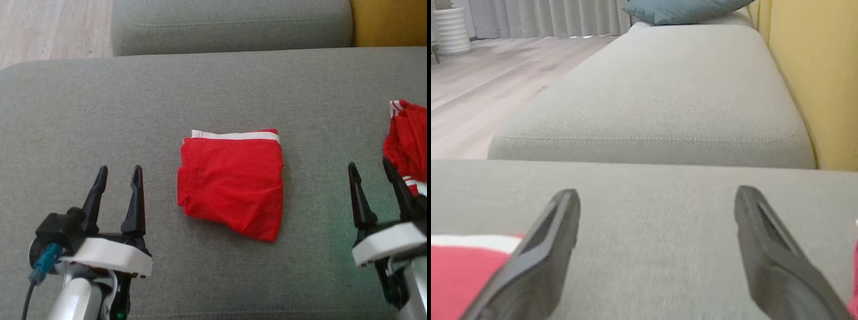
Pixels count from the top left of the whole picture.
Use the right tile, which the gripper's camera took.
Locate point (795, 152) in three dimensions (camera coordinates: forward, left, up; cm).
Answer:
(59.3, -23.4, 1.2)

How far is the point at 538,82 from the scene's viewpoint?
2313mm

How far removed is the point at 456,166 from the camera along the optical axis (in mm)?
485

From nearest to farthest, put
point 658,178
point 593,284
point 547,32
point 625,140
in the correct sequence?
point 593,284 < point 658,178 < point 625,140 < point 547,32

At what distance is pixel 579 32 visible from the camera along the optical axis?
12.589 feet

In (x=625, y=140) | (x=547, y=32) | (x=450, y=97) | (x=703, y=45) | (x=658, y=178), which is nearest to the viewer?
(x=658, y=178)

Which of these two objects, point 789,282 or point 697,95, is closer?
point 789,282

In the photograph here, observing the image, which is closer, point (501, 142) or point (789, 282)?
point (789, 282)

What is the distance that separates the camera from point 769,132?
0.60m

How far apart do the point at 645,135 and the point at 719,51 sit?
50.4cm

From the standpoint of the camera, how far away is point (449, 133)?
5.337 ft

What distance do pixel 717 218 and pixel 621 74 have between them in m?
0.58

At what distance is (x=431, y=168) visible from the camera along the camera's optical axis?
18.72 inches

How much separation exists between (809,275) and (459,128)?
1807 millimetres

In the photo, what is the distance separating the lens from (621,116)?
0.65 m

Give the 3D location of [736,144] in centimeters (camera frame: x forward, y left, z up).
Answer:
(58.6, -14.0, 2.4)

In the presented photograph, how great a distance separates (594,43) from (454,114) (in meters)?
1.85

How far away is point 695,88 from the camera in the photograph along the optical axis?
2.367 feet

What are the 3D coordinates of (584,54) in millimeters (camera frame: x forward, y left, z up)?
(2996, 463, 806)

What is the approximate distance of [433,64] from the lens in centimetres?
297.8

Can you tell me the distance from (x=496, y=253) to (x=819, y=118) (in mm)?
545

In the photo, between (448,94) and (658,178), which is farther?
(448,94)

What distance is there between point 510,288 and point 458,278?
0.16 meters
